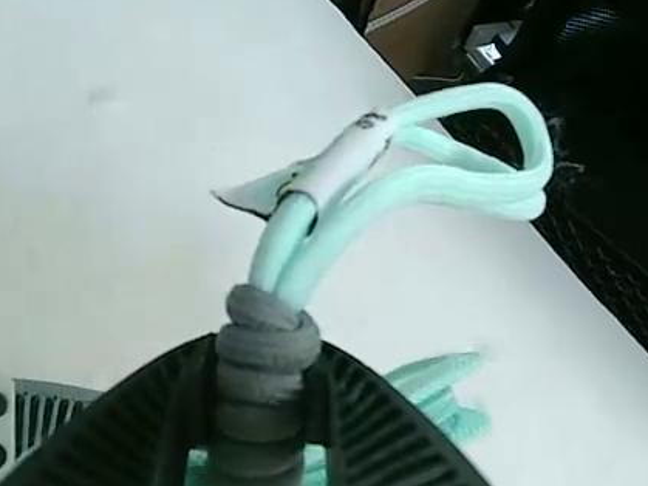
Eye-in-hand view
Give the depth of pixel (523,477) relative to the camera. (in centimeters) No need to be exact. Close to 40 cm.
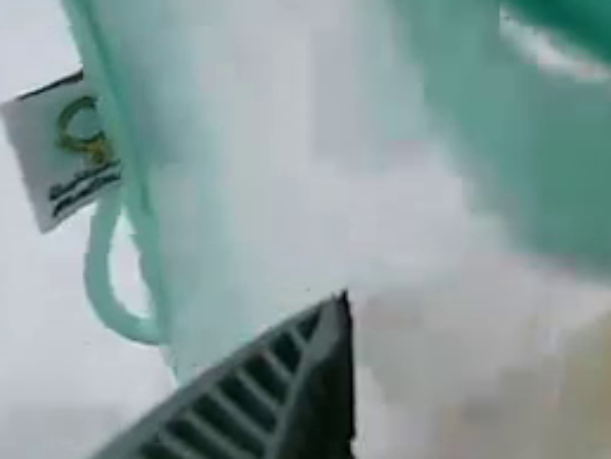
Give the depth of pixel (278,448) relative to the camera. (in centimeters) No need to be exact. Close to 11 cm.
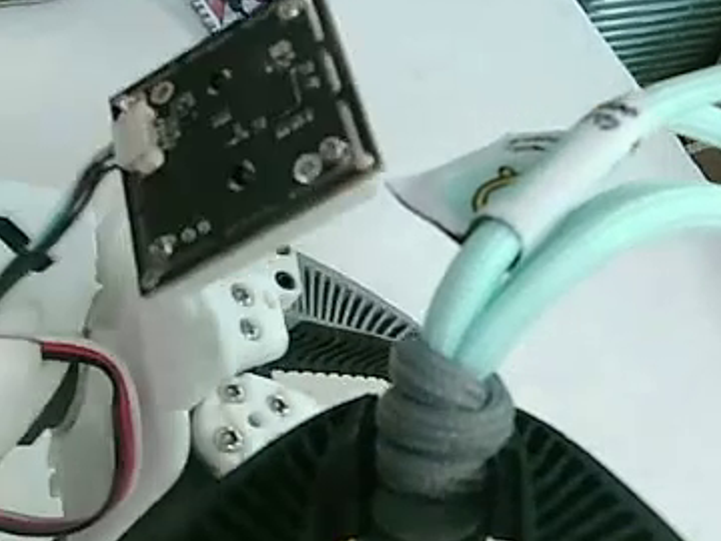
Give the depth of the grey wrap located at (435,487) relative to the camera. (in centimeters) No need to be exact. Close to 12 cm.
